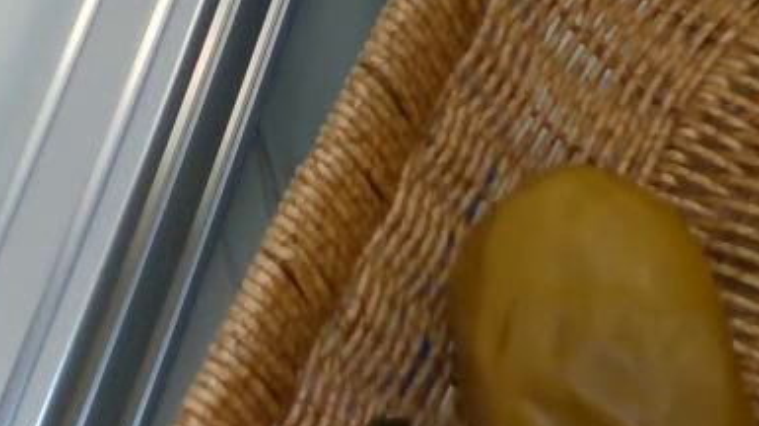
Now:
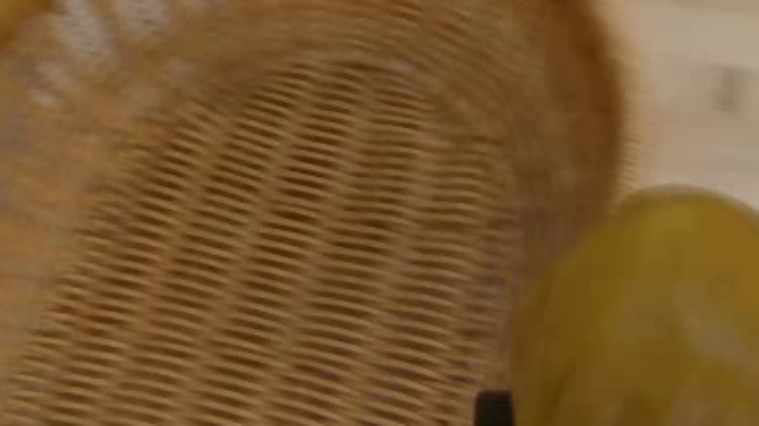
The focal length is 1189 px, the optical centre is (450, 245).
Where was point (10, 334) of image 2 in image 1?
hidden
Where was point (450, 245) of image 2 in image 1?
out of view
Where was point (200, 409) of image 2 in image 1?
out of view
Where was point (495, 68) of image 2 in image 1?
out of view
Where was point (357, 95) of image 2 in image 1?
out of view
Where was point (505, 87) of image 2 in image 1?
out of view
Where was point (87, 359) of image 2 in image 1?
hidden
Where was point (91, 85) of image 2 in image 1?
out of view
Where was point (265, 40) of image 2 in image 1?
out of view
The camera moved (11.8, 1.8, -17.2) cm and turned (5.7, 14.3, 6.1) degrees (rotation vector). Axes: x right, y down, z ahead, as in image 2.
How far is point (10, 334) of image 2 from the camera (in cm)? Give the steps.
Match in image 1: hidden, so can't triangulate
Estimated depth ≈ 44.1 cm
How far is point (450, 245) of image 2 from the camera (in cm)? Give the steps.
Match in image 1: out of view, so can't triangulate
Estimated depth ≈ 43.8 cm
